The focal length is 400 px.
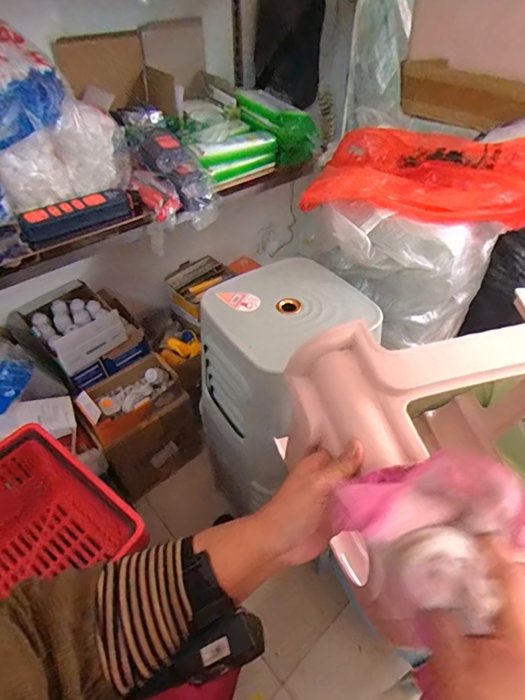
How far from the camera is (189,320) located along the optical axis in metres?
1.188

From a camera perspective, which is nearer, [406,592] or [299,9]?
[406,592]

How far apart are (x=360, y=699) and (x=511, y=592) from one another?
31.14 inches

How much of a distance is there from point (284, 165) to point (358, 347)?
664 mm

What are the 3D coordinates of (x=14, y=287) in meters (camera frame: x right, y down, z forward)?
(-0.411, -0.103, 0.659)

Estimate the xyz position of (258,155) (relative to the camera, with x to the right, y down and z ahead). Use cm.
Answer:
(-0.8, -42.9, 87.5)

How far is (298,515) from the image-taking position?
1.144 feet

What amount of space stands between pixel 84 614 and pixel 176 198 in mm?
640

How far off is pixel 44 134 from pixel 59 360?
46.7cm

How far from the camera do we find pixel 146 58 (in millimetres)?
887

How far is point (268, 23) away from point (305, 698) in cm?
156.7

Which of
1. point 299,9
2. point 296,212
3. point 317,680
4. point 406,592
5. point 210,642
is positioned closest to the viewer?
point 406,592

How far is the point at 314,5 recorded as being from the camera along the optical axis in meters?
1.033

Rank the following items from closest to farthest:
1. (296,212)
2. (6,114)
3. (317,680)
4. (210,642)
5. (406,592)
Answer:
1. (406,592)
2. (210,642)
3. (6,114)
4. (317,680)
5. (296,212)

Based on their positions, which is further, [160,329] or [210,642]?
[160,329]

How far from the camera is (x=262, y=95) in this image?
0.970 m

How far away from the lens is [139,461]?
103.2 centimetres

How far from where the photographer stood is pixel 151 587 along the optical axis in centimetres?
34.3

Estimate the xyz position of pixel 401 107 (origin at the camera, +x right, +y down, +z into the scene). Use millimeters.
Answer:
(327, -570, 933)

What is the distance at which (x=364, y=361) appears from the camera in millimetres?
397

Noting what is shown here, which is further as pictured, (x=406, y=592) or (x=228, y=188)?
(x=228, y=188)

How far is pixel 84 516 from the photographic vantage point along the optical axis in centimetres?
76.8

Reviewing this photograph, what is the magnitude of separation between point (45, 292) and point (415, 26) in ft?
3.404
